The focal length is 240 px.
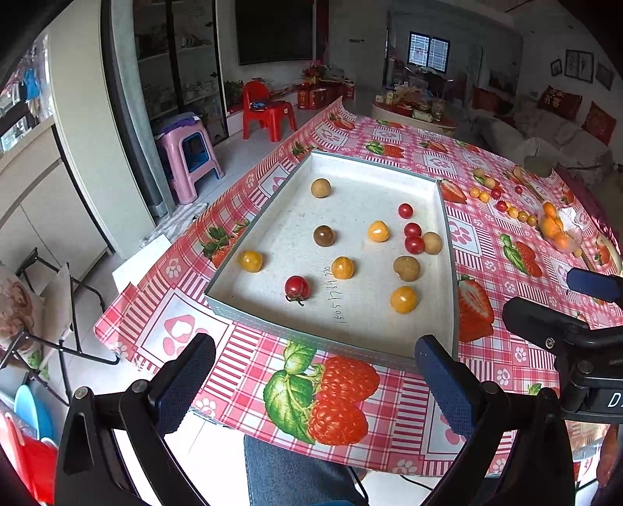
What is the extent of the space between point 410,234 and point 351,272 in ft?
0.30

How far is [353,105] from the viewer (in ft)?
10.06

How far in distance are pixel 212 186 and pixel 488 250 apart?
1500 mm

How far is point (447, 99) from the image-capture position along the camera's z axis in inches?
141.09

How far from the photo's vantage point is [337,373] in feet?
0.58

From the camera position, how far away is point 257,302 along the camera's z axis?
213 mm

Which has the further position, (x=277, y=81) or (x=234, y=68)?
(x=277, y=81)

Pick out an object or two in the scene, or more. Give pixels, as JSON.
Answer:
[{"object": "white floor", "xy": [214, 436]}]

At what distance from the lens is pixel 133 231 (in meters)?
0.99

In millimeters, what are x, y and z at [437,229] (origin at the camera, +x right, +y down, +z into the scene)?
(161, -47, 281)

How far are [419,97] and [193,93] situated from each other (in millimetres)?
1823

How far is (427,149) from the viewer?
0.49 metres

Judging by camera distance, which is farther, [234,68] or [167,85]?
[234,68]

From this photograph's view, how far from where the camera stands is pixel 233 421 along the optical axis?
0.14 metres

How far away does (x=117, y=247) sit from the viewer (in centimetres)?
94.5

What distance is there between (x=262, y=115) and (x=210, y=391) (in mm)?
2083

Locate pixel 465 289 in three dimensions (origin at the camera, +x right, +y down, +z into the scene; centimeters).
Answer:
(17.0, 2.6, 23.1)

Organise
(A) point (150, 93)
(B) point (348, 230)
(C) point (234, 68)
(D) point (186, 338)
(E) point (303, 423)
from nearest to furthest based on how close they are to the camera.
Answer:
(E) point (303, 423)
(D) point (186, 338)
(B) point (348, 230)
(A) point (150, 93)
(C) point (234, 68)
